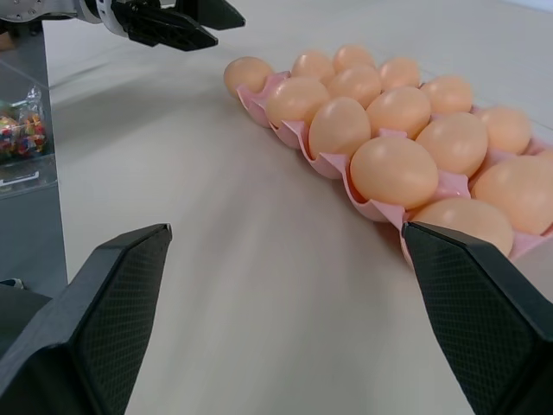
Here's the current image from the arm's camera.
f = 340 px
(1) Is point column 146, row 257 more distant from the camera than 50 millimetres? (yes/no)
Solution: Yes
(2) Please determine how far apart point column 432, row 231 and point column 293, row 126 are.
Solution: 167 millimetres
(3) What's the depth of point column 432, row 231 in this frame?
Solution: 90 millimetres
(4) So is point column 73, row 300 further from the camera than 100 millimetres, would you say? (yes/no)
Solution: No
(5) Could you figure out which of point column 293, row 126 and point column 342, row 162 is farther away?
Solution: Point column 293, row 126
